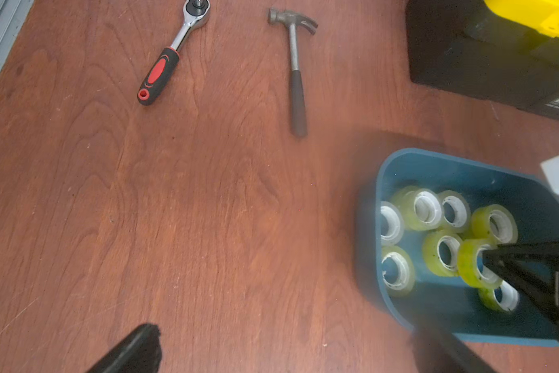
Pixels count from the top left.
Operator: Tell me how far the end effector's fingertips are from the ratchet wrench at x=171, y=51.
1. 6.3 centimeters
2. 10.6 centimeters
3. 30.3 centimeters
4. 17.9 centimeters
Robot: 3.
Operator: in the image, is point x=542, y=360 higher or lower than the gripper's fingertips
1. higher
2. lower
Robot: 2.
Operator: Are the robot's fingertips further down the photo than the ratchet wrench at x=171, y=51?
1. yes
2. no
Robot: 1.
